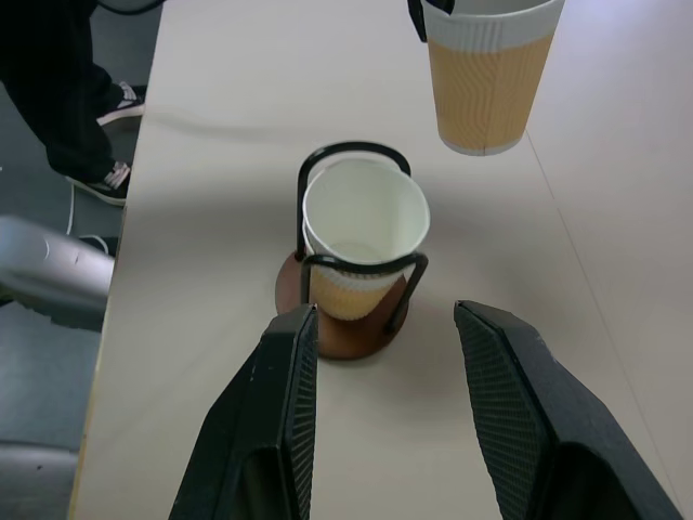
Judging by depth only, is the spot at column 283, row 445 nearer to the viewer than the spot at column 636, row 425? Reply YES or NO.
YES
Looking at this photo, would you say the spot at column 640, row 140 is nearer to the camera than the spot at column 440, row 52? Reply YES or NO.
NO
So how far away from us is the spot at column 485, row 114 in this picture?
About 25.4 centimeters
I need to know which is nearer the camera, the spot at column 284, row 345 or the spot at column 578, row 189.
The spot at column 284, row 345
